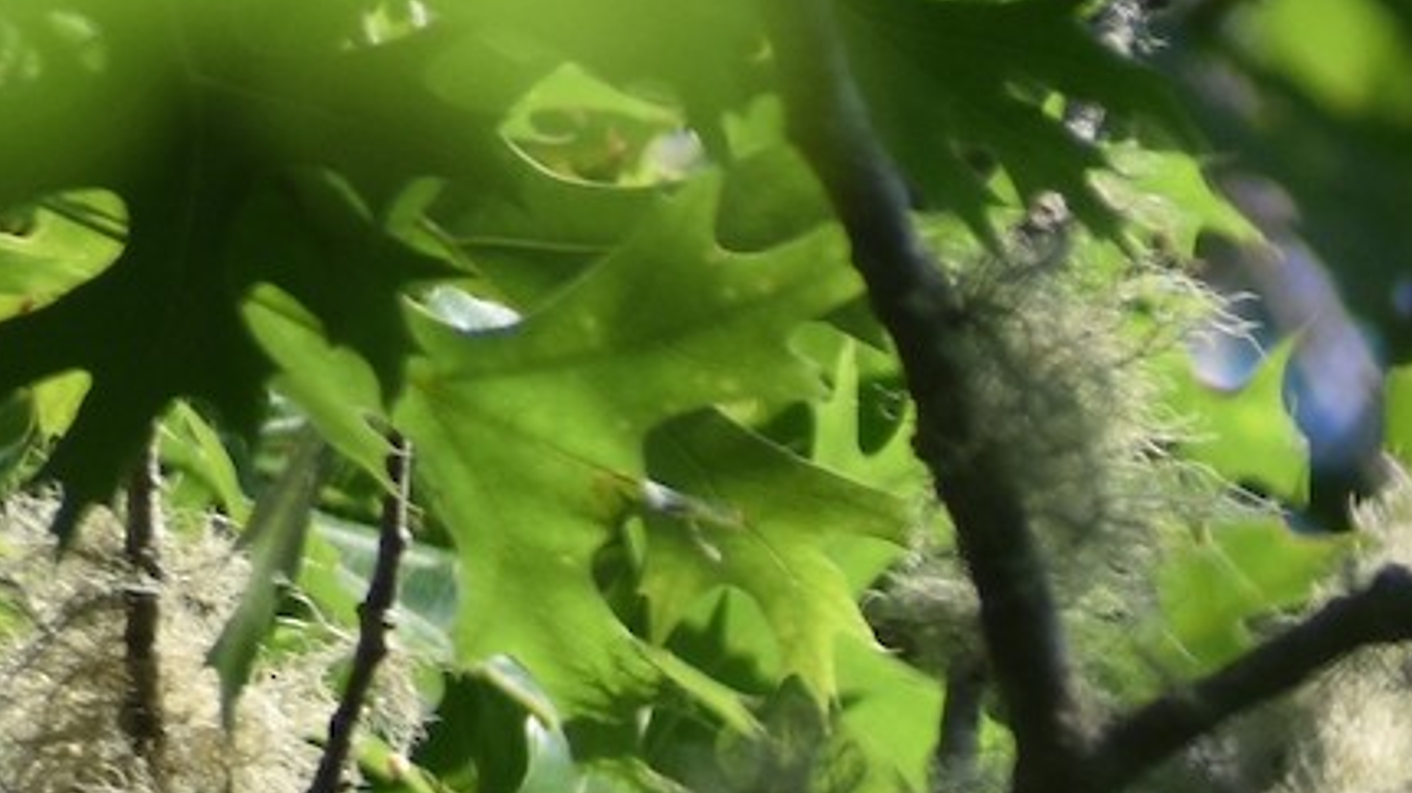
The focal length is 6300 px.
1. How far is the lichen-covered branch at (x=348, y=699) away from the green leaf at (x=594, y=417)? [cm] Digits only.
6.2
